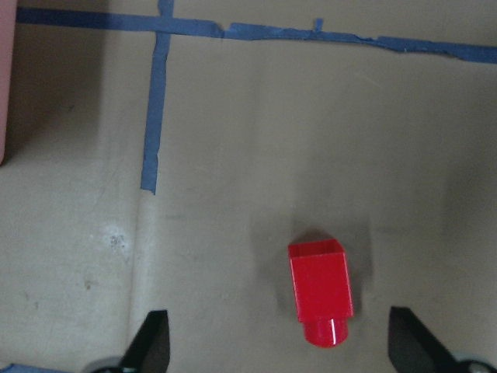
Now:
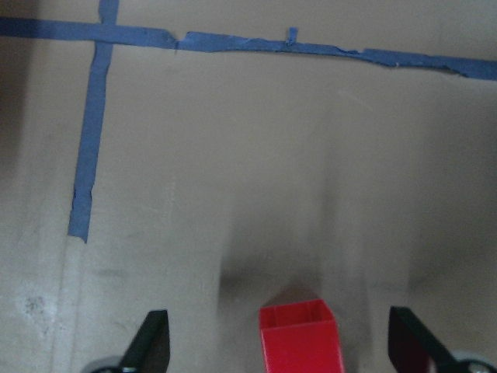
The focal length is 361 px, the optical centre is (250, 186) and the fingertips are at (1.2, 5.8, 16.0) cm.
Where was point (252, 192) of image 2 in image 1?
[283, 155]
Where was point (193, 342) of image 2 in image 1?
[237, 269]
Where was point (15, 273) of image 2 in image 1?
[102, 217]
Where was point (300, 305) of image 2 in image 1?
[318, 242]
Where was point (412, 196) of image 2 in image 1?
[412, 160]
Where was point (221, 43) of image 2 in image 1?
[259, 33]
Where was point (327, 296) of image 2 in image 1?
[340, 237]
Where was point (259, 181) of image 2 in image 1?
[288, 147]
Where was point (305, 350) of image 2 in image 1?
[322, 274]
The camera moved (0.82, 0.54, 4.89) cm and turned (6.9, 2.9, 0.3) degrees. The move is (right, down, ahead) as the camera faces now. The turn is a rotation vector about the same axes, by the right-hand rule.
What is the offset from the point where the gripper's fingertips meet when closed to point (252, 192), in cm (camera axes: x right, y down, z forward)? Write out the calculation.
Match in image 1: (283, 155)
Lens distortion: small
With the camera's turn undone = (283, 155) rotated by (-6.9, -2.9, -0.3) degrees = (265, 198)
Disparity in x = 265 - 252 = 13 px
Pixels from centre = 265 - 250 = 15 px
Depth = (focal length * move right - pixels from centre * move ahead) / disparity = (361 * 0.82 - 15 * 4.89) / 13 = (296.02 - 73.35) / 13 = 222.67 / 13 = 17.1 cm
Right of the camera = (x - centre x) * depth / focal length = (252 - 250) * 17.1 / 361 = 0.1 cm
Down from the camera = (y - centre y) * depth / focal length = (192 - 186) * 17.1 / 361 = 0.3 cm
From the fingertips = (right, down, depth) - fingertips = (0.1, 0.3, 17.1) - (1.2, 5.8, 16.0) = (-1.1, -5.5, 1.1) cm
If I closed now, would that point be between the fingertips? no
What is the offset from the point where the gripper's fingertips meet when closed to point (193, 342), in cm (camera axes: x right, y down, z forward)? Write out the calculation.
Match in image 1: (237, 269)
Lens distortion: small
With the camera's turn undone = (237, 269) rotated by (-6.9, -2.9, -0.3) degrees = (218, 317)
Disparity in x = 218 - 193 = 25 px
Pixels from centre = 218 - 250 = -32 px
Depth = (focal length * move right - pixels from centre * move ahead) / disparity = (361 * 0.82 - (-32) * 4.89) / 25 = (296.02 - (-156.48)) / 25 = 452.5 / 25 = 18.1 cm
Right of the camera = (x - centre x) * depth / focal length = (193 - 250) * 18.1 / 361 = -2.9 cm
Down from the camera = (y - centre y) * depth / focal length = (342 - 186) * 18.1 / 361 = 7.8 cm
From the fingertips = (right, down, depth) - fingertips = (-2.9, 7.8, 18.1) - (1.2, 5.8, 16.0) = (-4.1, 2.0, 2.1) cm
If I closed now, would that point be between the fingertips? no
